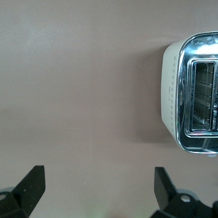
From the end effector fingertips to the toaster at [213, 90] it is 32 centimetres.
